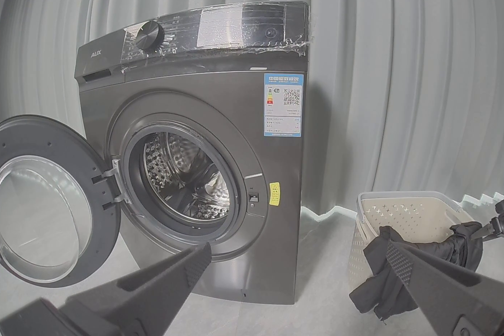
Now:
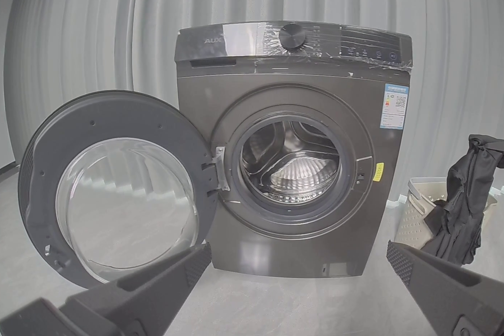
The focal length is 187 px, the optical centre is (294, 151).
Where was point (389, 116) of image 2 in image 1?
[275, 119]
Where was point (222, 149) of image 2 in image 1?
[116, 161]
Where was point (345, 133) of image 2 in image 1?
[223, 144]
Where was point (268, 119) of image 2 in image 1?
[142, 130]
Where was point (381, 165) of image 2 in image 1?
[276, 185]
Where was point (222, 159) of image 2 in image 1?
[118, 172]
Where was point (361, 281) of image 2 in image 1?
[292, 310]
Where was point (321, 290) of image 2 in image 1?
[245, 315]
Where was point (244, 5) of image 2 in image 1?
[186, 4]
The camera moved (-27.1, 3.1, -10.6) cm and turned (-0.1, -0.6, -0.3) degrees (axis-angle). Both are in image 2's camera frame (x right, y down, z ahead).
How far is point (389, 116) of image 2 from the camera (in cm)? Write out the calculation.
In image 1: (275, 119)
Lens distortion: too large to triangulate
Estimated depth ≈ 44.2 cm
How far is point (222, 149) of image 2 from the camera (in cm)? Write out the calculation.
In image 1: (116, 161)
Lens distortion: too large to triangulate
Estimated depth ≈ 49.2 cm
